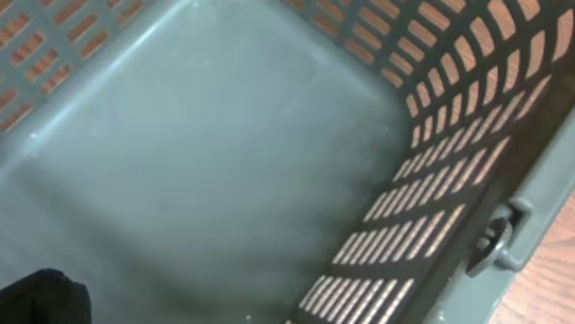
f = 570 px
Looking at the image, how far left or right of the fingertips is the grey basket at (227,32)?
[A] left: 101 mm
[B] right: 101 mm
A
Is the gripper going to be short of the grey basket at (227,32) even after moving 600 mm in the direction it points?
[A] Yes
[B] No
B
